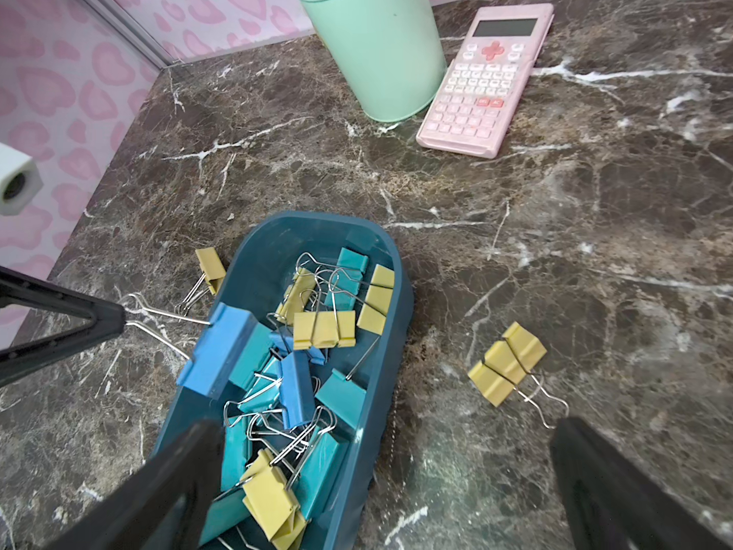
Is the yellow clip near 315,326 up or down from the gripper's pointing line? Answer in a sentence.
You'd move down.

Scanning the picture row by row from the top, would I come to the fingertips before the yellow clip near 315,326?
No.

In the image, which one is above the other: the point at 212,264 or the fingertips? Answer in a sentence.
The point at 212,264 appears above the fingertips in the image.

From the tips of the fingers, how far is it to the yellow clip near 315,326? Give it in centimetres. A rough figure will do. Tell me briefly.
Something like 19 cm.

